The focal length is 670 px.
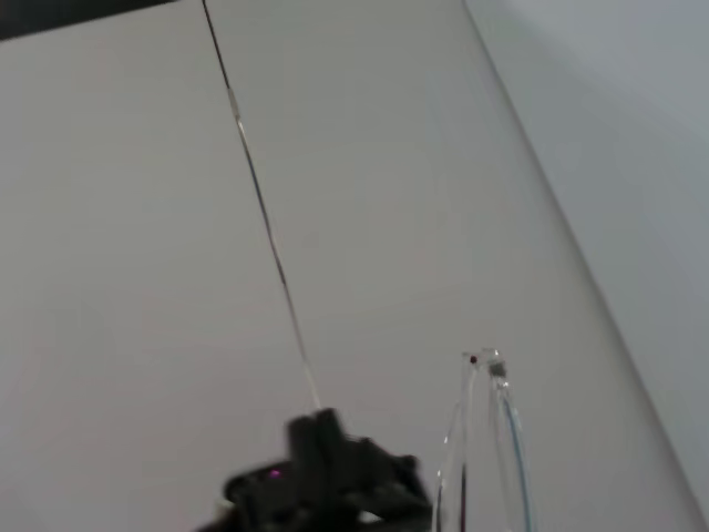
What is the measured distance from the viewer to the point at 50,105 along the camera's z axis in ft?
2.920

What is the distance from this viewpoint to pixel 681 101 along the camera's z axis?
0.596 metres

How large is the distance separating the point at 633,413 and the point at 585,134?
1.100ft

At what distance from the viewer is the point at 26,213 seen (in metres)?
0.824

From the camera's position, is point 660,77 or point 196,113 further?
point 196,113

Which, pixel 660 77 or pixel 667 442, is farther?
pixel 667 442

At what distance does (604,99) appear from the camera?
70.1cm

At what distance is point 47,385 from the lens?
0.762 meters

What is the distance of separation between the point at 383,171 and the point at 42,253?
426mm

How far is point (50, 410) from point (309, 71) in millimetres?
537

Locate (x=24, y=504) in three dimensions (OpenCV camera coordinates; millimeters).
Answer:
(-359, 253, 722)

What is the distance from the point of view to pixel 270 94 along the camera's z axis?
0.906m

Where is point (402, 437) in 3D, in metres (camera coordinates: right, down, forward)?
(0.047, 0.196, 0.776)

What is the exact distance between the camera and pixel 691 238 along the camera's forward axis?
0.650m

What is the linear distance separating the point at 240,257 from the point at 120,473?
27.6cm

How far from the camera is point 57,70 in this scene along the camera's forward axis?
0.912 metres

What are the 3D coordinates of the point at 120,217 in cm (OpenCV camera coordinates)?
(-29.6, -6.1, 82.6)

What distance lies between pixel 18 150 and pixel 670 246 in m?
0.779

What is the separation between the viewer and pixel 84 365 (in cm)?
77.3

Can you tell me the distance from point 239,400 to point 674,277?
0.490m
